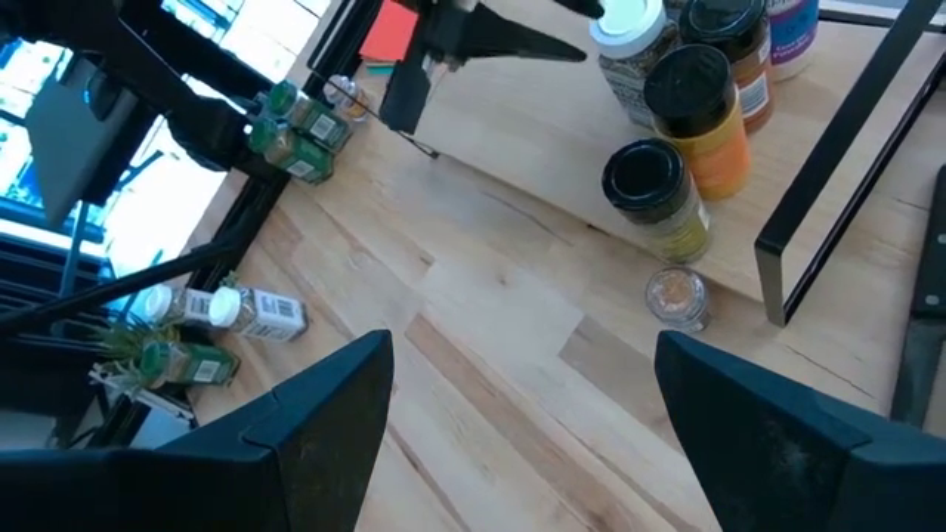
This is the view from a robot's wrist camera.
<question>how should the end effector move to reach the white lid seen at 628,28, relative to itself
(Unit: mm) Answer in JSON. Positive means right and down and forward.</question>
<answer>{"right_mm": 79, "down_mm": -90, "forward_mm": 227}</answer>
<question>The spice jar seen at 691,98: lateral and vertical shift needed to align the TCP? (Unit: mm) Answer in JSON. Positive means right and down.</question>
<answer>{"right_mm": 100, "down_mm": -51}</answer>
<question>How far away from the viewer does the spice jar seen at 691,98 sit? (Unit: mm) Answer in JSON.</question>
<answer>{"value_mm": 252}</answer>
